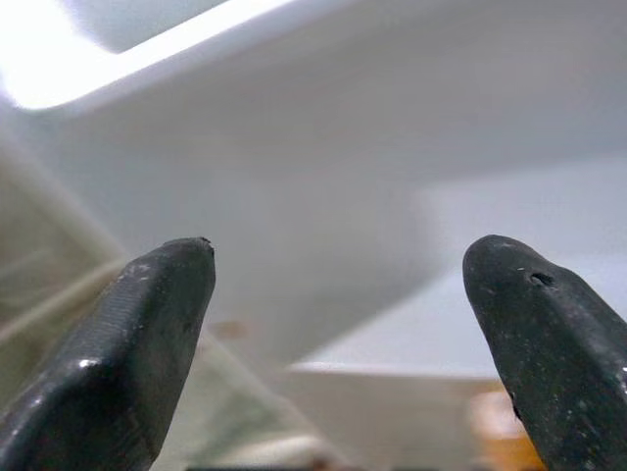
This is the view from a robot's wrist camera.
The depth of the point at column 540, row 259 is 8.1 centimetres.
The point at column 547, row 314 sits 6.7 centimetres from the camera.
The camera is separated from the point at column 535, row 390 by 7.1 centimetres.
